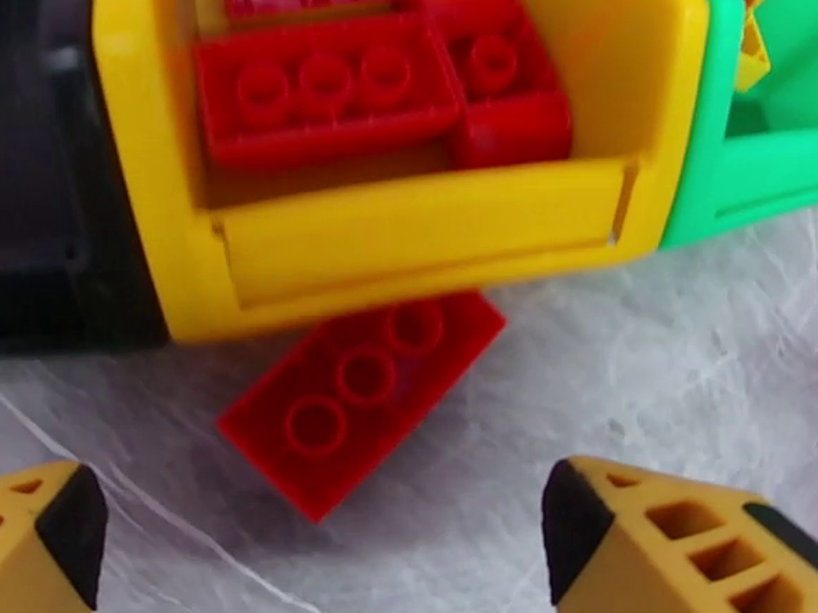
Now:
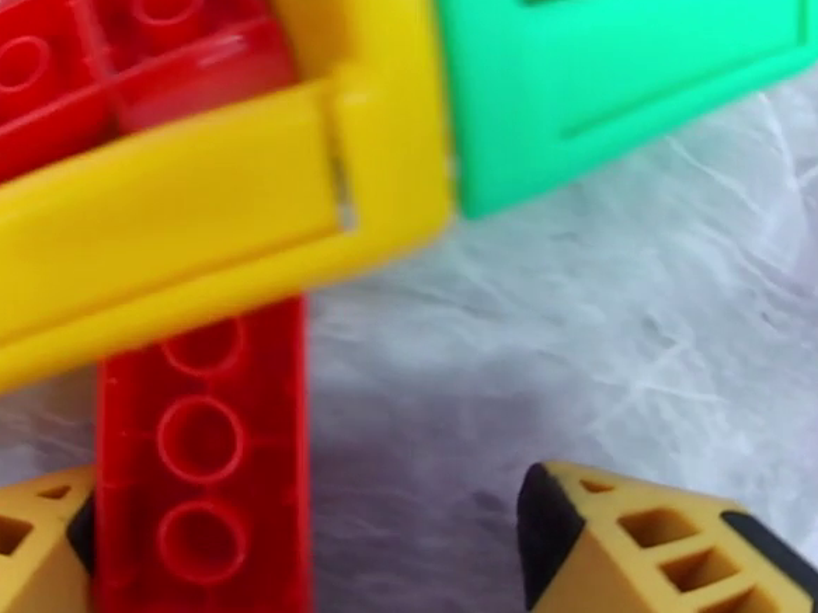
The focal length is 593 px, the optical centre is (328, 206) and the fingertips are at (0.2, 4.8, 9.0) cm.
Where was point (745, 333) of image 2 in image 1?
[767, 360]
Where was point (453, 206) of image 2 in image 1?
[659, 241]
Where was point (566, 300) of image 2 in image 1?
[674, 309]
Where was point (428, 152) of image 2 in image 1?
[661, 211]
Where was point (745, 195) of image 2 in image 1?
[783, 271]
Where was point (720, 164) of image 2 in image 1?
[772, 246]
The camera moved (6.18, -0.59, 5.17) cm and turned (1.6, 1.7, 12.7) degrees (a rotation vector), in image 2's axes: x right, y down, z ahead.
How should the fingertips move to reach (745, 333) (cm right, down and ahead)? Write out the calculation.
Same point in image 1: (767, 360)
Lens distortion: too large to triangulate
Depth by eye: about 10.8 cm
Right of the camera: about 9.8 cm
Down from the camera: about 3.0 cm
Offset = (right, down, depth) - fingertips = (9.8, 3.0, 10.8) - (0.2, 4.8, 9.0) = (9.6, -1.8, 1.8) cm
Would closing now pinch that exact spot? no
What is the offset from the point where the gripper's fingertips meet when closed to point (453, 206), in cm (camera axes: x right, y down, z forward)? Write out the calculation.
Same point in image 1: (659, 241)
Lens distortion: too large to triangulate
Depth by eye: about 8.0 cm
Right of the camera = (x - centre x) * depth / focal length = (453 - 328) * 8.0 / 593 = 1.7 cm
Down from the camera = (y - centre y) * depth / focal length = (206 - 206) * 8.0 / 593 = 0.0 cm
Offset = (right, down, depth) - fingertips = (1.7, 0.0, 8.0) - (0.2, 4.8, 9.0) = (1.5, -4.8, -1.0) cm
Would closing now pinch that exact spot? no
